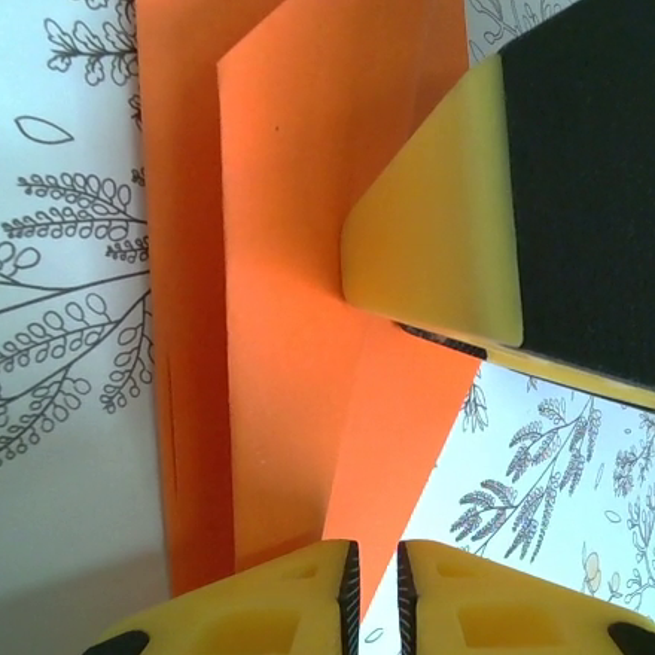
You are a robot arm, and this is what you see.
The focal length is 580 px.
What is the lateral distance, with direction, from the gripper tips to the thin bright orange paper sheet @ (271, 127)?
left 1.8 centimeters
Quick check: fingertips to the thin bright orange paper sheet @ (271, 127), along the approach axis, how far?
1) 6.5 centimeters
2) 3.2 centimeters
2
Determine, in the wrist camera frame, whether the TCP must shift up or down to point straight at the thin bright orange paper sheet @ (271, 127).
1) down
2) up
2
